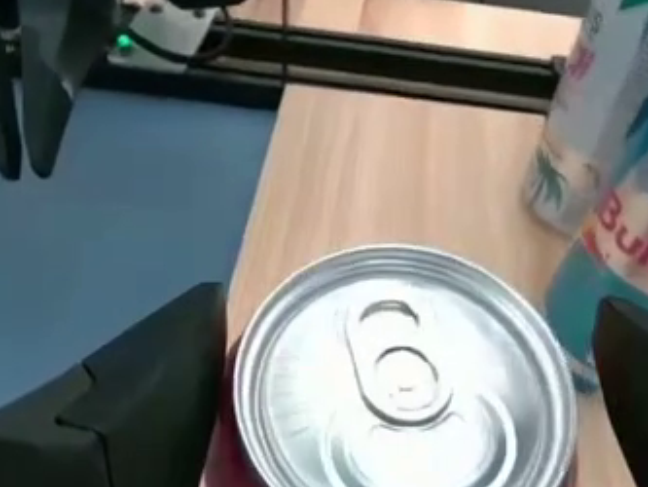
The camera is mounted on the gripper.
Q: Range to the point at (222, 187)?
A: 36.5 cm
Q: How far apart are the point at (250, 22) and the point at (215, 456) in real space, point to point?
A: 39.7 cm
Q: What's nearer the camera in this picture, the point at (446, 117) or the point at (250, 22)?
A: The point at (446, 117)
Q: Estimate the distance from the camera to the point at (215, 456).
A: 9.9 cm
